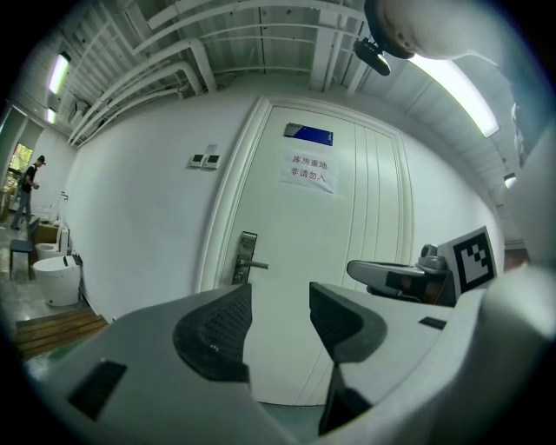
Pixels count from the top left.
(1) Does this frame include the white door?
Solution: yes
(2) Give the pixel coordinates of a paper notice. It may not be in the frame, in which case answer "unknown".
Solution: [308, 170]
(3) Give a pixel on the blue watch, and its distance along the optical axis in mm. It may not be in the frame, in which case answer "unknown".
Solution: unknown
